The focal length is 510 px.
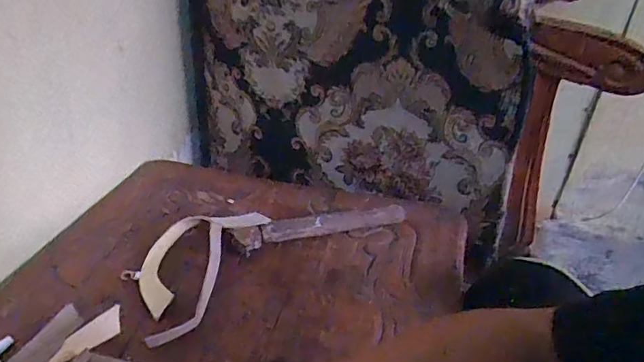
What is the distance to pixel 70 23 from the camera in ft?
1.864

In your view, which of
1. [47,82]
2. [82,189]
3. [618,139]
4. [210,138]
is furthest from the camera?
[618,139]

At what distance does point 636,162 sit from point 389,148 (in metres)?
0.929

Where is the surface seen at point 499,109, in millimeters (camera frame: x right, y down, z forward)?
(213, -86, 624)

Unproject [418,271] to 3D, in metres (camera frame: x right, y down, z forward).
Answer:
(0.106, 0.100, 0.563)

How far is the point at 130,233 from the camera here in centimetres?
59.1

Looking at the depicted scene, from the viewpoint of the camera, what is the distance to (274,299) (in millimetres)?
504

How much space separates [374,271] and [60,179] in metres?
0.364

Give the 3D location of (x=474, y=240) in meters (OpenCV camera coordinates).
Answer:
(0.202, 0.079, 0.686)

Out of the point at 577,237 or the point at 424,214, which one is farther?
the point at 577,237

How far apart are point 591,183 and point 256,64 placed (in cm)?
108.2

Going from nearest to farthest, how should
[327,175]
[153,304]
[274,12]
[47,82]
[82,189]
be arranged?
[153,304], [47,82], [82,189], [274,12], [327,175]

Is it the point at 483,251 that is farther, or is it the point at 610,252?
the point at 610,252

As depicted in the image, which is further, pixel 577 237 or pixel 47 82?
pixel 577 237

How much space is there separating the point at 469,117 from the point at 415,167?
0.097 m

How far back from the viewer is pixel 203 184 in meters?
0.692

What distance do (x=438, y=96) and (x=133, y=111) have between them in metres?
0.422

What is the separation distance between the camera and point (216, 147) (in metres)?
0.868

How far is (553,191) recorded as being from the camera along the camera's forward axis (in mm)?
1432

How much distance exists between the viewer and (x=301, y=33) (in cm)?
65.8

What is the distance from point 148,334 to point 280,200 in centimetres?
27.2

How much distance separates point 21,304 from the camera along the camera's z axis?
47.4cm

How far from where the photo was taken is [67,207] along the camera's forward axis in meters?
0.567
